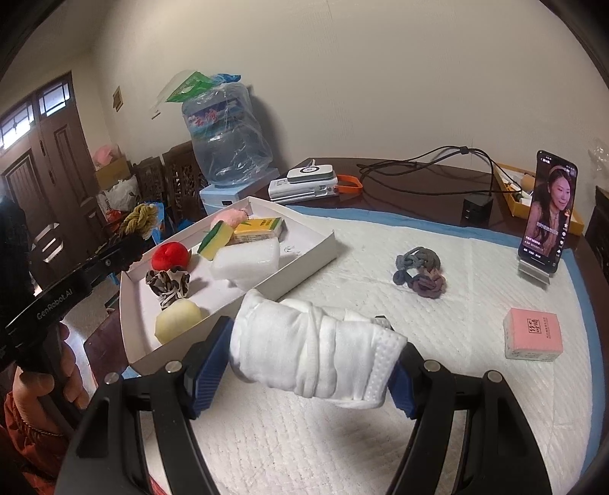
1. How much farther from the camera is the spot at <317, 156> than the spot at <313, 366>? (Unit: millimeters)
740
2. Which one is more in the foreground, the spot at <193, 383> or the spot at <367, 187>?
spot at <193, 383>
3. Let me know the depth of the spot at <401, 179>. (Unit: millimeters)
514
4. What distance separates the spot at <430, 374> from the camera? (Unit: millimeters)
65
